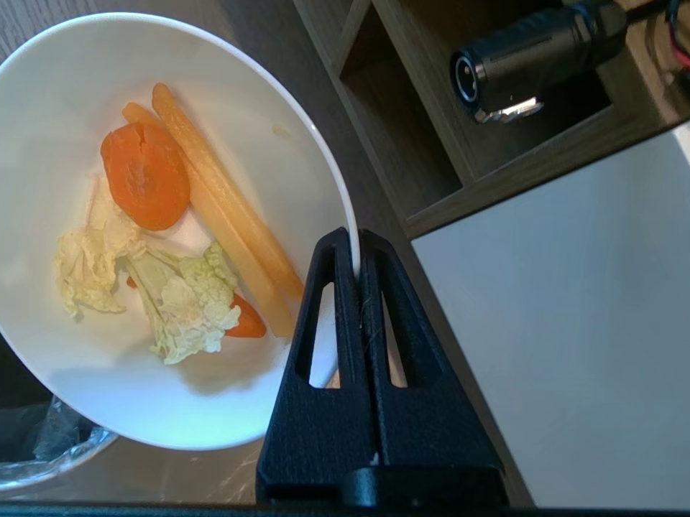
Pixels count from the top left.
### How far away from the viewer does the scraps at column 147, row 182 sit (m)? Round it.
0.15 meters

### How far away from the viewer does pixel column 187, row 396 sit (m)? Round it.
0.15 meters

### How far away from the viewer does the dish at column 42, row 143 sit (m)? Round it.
0.14 meters

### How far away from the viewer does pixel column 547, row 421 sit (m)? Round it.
0.39 meters

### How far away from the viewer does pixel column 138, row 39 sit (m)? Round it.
0.12 meters

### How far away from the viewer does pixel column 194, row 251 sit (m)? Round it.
0.16 meters

